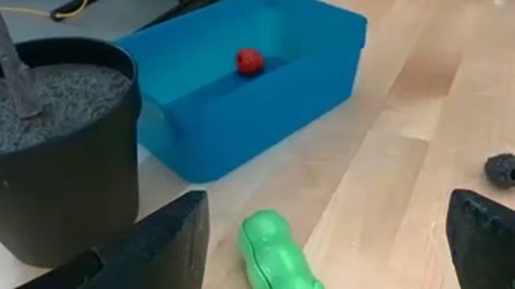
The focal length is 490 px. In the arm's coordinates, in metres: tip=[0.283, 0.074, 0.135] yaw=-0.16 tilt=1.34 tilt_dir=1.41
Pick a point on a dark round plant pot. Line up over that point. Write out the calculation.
Dark round plant pot: pixel (51, 194)
Going straight down, the gripper lands: below the picture
Offset right in the picture ≈ -0.124 m
Offset up in the picture ≈ 0.101 m
Picture right, in the arm's axes = (cos(yaw), sin(yaw)) = (cos(-0.16), sin(-0.16)) = (0.987, -0.159)
Picture up, in the arm's axes = (-sin(yaw), cos(yaw)) = (0.159, 0.987)
Move = offset right × picture right + offset up × picture up = -0.124 × (0.987, -0.159) + 0.101 × (0.159, 0.987) = (-0.106, 0.119) m
Target = tip + move = (0.283, 0.074) + (-0.106, 0.119) = (0.177, 0.193) m
Distance to move = √((-0.106)² + 0.119²) = 0.159 m
Already lined up (within 0.02 m)? 0.159 ≥ 0.02, so no
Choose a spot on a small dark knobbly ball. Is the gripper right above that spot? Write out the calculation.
Small dark knobbly ball: pixel (506, 172)
Going straight down, the gripper lands: below the picture
Offset right in the picture ≈ 0.132 m
Offset up in the picture ≈ 0.162 m
Picture right, in the arm's axes = (cos(yaw), sin(yaw)) = (cos(-0.16), sin(-0.16)) = (0.987, -0.159)
Picture up, in the arm's axes = (-sin(yaw), cos(yaw)) = (0.159, 0.987)
Move = offset right × picture right + offset up × picture up = 0.132 × (0.987, -0.159) + 0.162 × (0.159, 0.987) = (0.156, 0.139) m
Target = tip + move = (0.283, 0.074) + (0.156, 0.139) = (0.439, 0.213) m
Distance to move = √(0.156² + 0.139²) = 0.209 m
Lined up (within 0.02 m)? 0.209 ≥ 0.02, so no
